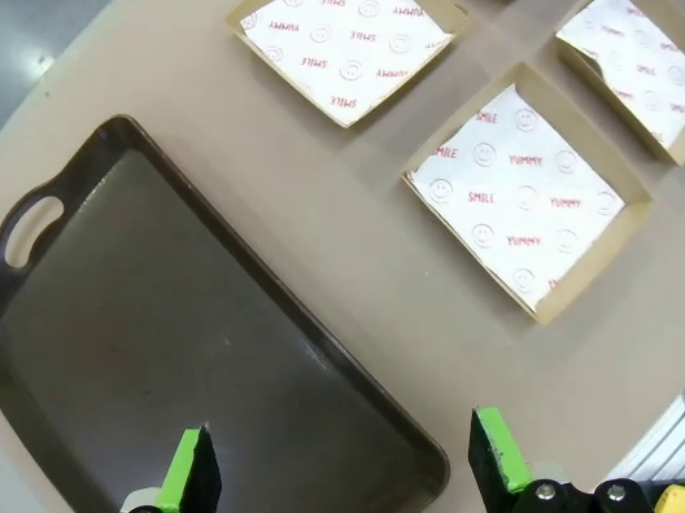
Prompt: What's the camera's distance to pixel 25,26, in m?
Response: 1.039

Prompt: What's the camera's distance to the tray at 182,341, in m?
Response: 0.344

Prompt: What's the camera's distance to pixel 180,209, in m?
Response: 0.351

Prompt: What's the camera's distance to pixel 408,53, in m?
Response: 0.340

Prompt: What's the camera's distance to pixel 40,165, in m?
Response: 0.375

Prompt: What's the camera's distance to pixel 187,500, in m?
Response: 0.097

